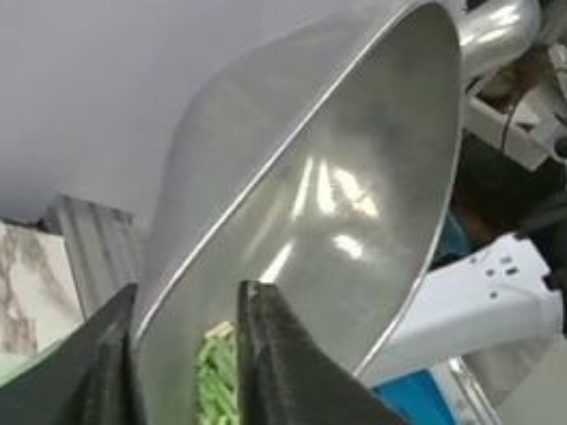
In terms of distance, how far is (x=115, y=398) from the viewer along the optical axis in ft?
0.300

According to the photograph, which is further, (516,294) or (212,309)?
(516,294)

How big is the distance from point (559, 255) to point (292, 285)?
43.4 centimetres

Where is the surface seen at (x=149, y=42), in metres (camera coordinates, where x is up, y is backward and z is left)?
(0.150, -0.738, 0.118)

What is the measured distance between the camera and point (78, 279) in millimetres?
764

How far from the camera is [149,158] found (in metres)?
0.836

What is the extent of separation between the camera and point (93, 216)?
0.847 metres

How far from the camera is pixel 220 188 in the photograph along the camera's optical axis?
134 mm

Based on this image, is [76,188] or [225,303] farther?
[76,188]

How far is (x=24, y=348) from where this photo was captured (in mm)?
661

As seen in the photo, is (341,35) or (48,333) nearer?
(341,35)

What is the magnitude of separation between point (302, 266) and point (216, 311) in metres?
0.033

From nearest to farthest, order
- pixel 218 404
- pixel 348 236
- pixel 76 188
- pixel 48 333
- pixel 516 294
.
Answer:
pixel 218 404 < pixel 348 236 < pixel 516 294 < pixel 48 333 < pixel 76 188

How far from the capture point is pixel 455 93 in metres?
0.211

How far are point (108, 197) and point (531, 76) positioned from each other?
0.465 m

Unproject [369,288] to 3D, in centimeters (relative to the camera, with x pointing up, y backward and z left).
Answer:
(-1.8, -20.6, -2.1)

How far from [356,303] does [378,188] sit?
0.029m

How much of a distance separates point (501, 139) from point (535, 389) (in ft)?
5.110

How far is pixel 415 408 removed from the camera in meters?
0.938

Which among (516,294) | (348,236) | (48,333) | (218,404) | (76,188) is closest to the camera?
(218,404)

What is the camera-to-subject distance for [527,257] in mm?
590

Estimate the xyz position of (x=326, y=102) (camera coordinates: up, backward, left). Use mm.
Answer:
(19, -145, -7)

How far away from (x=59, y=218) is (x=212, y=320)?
671 millimetres
